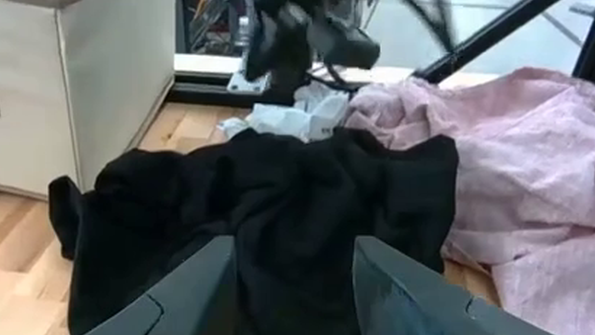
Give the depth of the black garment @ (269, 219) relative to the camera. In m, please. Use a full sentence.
The range from the camera to the black garment @ (269, 219) is 0.339 m.
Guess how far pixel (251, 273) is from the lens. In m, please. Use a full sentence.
From the viewpoint of this photo, pixel (251, 273) is 0.302 m away.
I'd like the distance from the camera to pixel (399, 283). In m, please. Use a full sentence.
From where the picture was taken, pixel (399, 283) is about 0.081 m away.
